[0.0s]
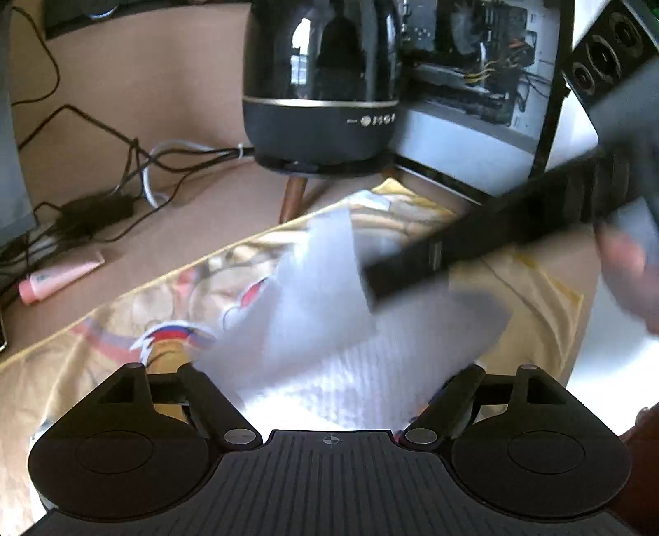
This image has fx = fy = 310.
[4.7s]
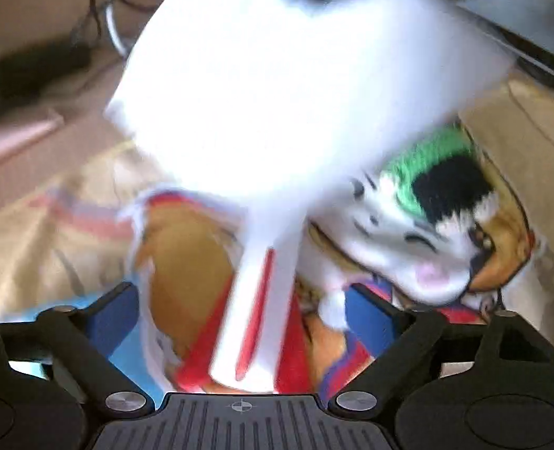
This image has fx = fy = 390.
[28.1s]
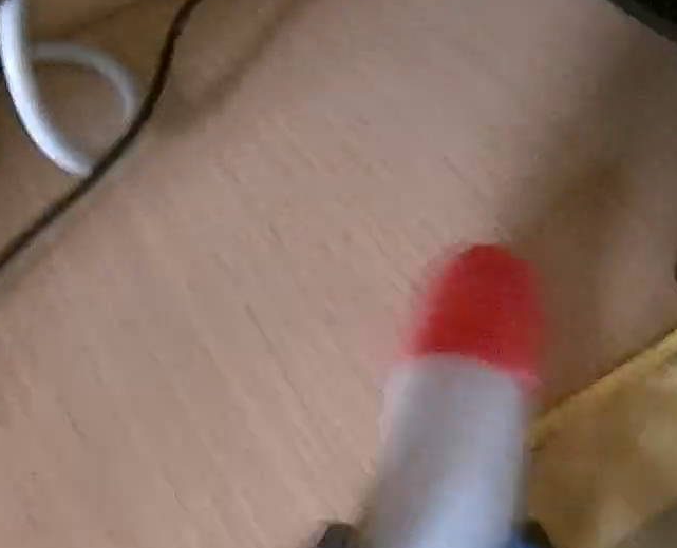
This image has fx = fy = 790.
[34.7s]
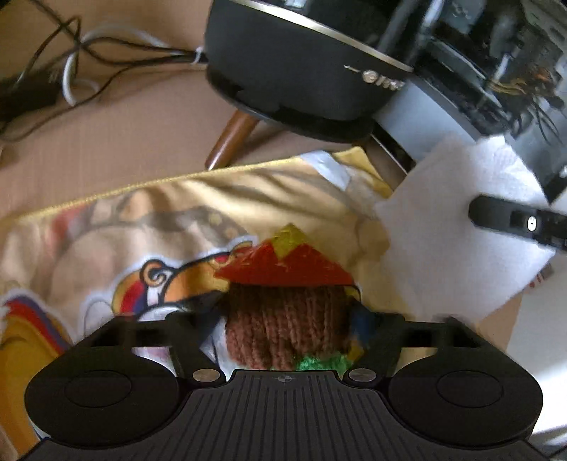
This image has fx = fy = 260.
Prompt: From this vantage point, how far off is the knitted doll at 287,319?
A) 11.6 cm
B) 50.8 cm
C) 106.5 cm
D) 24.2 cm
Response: A

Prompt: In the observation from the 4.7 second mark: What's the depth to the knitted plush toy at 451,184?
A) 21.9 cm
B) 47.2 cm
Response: A

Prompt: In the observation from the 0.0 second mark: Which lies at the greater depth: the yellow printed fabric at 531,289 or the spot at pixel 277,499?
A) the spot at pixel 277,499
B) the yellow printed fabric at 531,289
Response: B

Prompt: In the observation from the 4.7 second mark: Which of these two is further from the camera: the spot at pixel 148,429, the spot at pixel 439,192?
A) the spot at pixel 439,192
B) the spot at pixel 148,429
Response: A

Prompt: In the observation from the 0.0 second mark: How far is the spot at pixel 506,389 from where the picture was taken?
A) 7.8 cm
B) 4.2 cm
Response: A

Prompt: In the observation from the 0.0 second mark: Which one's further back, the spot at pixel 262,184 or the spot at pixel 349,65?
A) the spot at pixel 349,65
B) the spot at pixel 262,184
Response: B

